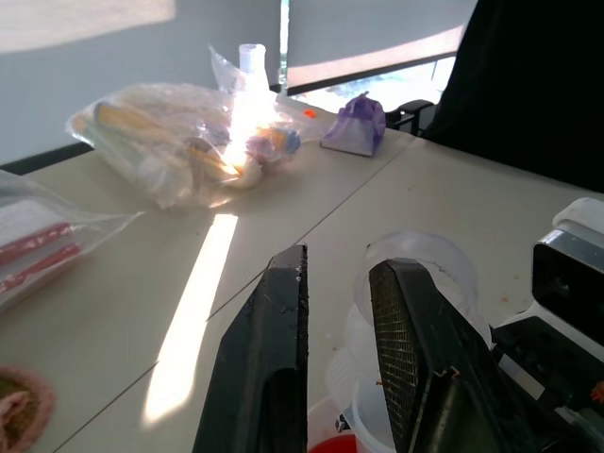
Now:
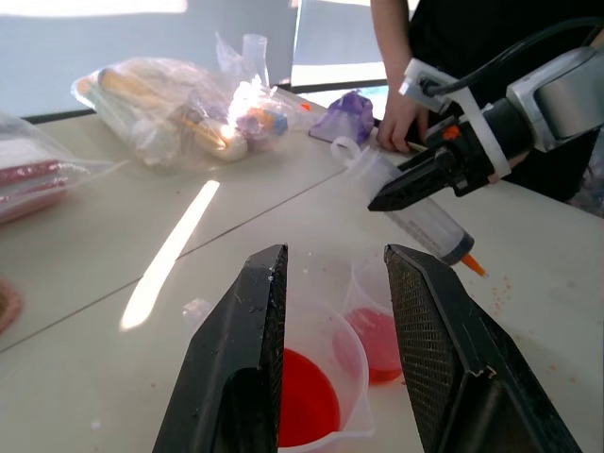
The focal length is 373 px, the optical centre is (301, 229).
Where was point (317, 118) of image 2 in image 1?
[327, 128]
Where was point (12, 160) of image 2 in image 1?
[20, 231]
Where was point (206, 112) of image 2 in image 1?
[213, 139]
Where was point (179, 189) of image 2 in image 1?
[198, 229]
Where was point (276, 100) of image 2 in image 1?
[284, 116]
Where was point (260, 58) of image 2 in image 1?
[260, 70]
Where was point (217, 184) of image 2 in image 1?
[235, 218]
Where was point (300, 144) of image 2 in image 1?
[313, 158]
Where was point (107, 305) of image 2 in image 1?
[146, 386]
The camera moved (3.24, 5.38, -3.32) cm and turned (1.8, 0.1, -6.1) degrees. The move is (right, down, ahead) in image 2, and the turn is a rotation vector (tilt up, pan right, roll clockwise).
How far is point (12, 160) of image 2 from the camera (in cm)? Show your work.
Same point in image 1: (20, 231)
Lens distortion: small
With the camera's turn undone = (20, 231) rotated by (-1.8, -0.1, 6.1) degrees = (20, 213)
Shift in y = 213 - 160 = 53 px
Pixels from centre = 213 - 229 = -16 px
Depth = (focal length · move down - pixels from centre · move ahead) / shift = (373 · 5.38 - (-16) · (-3.32)) / 53 = (2006.74 - 53.12) / 53 = 1953.62 / 53 = 36.9 cm
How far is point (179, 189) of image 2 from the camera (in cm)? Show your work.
Same point in image 1: (198, 229)
Lens distortion: small
With the camera's turn undone = (198, 229) rotated by (-1.8, -0.1, 6.1) degrees = (197, 230)
Shift in y = 230 - 189 = 41 px
Pixels from centre = 230 - 229 = 1 px
Depth = (focal length · move down - pixels from centre · move ahead) / shift = (373 · 5.38 - 1 · (-3.32)) / 41 = (2006.74 - (-3.32)) / 41 = 2010.06 / 41 = 49.0 cm
